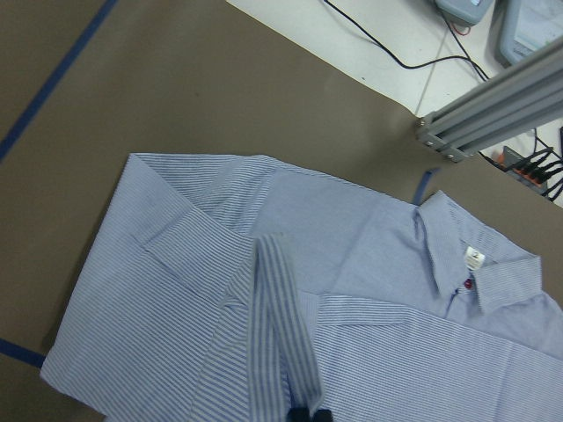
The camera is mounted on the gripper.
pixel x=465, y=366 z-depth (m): 0.459
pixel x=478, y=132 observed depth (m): 0.442
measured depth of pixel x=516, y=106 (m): 0.382
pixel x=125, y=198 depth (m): 0.382
